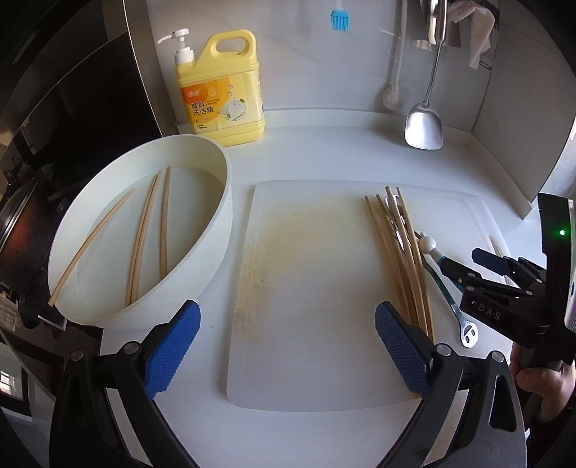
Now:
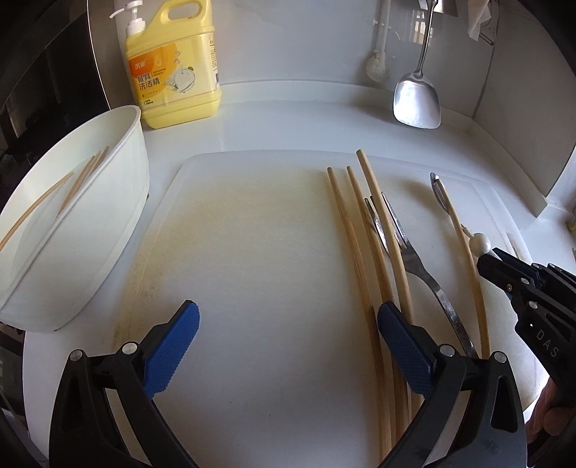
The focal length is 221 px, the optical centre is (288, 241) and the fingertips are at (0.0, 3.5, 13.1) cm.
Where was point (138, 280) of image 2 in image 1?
[249, 282]
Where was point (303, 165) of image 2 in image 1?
[346, 193]
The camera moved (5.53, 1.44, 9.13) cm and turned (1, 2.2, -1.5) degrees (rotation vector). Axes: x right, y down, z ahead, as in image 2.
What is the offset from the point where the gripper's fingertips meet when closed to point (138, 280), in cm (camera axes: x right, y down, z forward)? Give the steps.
Same point in image 1: (249, 282)
Lens distortion: too large to triangulate
Estimated depth ≈ 12.7 cm
Right of the camera ≈ -10.4 cm
Down from the camera ≈ 2.8 cm
Offset = (right, down, depth) − fingertips = (-10.4, 2.8, 12.7) − (0.0, 3.5, 13.1) = (-10.4, -0.7, -0.4) cm
Is that point where the fingertips would close? no
